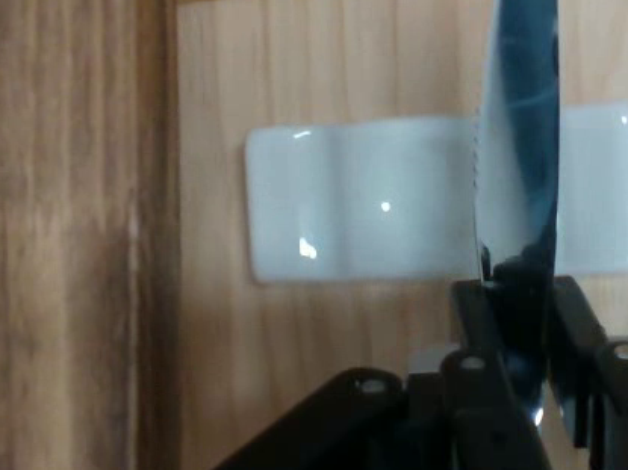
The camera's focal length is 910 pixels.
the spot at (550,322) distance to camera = 0.18 m
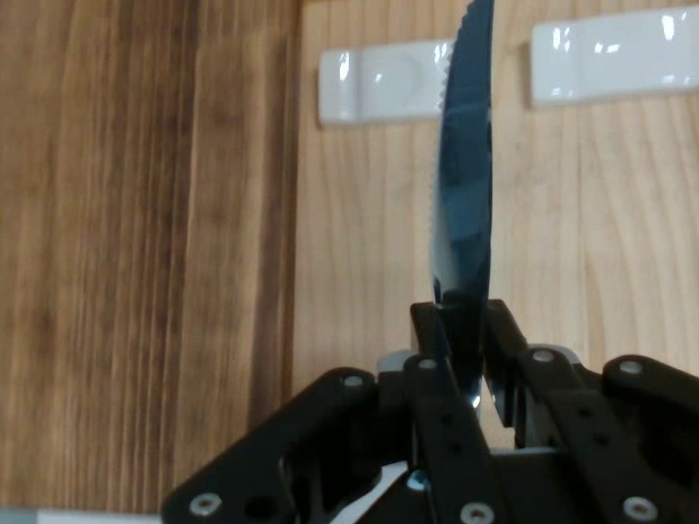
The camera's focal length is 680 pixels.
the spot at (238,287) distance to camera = 0.31 m
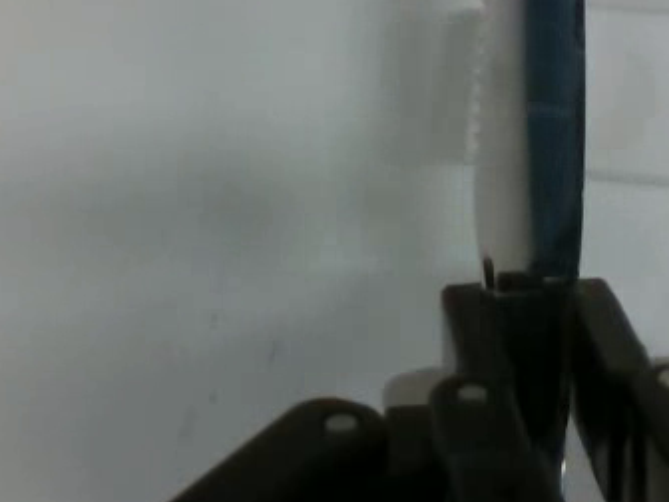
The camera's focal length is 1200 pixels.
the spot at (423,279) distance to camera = 0.25 m
